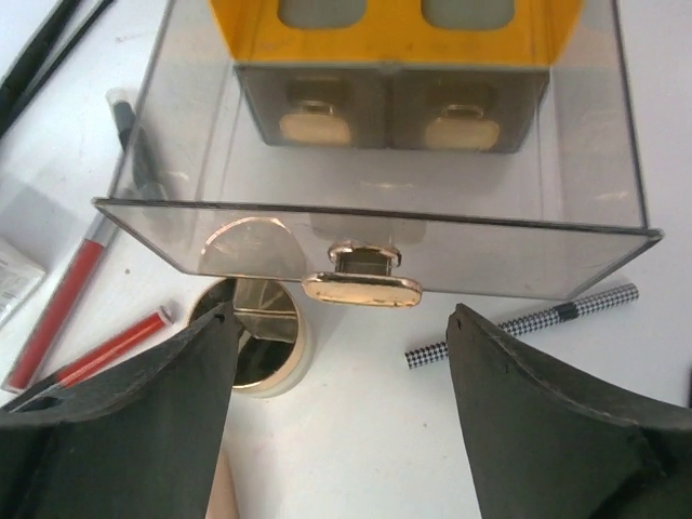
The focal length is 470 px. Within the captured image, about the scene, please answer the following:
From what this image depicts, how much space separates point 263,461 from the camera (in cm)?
23.5

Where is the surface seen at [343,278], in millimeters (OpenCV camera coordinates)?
(-1, 6, 144)

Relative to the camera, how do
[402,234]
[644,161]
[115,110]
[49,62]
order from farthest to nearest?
[49,62]
[115,110]
[644,161]
[402,234]

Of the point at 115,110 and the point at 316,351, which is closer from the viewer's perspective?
the point at 316,351

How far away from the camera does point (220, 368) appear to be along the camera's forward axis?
12.8 centimetres

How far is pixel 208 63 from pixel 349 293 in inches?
5.36

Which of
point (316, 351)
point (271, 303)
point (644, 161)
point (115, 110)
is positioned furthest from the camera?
point (115, 110)

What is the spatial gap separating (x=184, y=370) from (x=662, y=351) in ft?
0.802

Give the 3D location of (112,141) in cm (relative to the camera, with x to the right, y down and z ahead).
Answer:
(-16.1, -8.2, 32.0)

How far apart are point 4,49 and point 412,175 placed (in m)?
0.336

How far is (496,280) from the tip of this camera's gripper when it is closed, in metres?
0.056

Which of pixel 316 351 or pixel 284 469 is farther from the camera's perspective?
pixel 316 351

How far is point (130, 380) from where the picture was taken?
0.286ft

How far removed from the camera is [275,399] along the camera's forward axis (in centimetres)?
24.7

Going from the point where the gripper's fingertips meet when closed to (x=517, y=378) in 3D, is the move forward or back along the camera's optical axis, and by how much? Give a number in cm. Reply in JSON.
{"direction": "back", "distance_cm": 5.8}

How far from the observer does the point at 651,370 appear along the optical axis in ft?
0.776

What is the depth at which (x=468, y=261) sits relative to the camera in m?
0.148

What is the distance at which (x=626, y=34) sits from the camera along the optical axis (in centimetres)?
32.0

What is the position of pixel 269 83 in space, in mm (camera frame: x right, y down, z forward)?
(-41, -94, 250)

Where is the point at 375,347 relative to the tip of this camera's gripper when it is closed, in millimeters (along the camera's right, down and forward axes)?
(17, 31, 103)

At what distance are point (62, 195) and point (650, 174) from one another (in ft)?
1.221

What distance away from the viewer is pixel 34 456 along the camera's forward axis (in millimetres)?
52

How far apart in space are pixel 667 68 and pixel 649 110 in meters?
0.039

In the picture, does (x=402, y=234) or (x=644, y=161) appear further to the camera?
(x=644, y=161)

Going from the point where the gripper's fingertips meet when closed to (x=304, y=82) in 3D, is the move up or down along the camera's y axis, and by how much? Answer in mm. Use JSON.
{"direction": "up", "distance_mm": 110}

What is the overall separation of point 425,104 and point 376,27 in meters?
0.048

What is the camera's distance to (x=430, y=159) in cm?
29.3
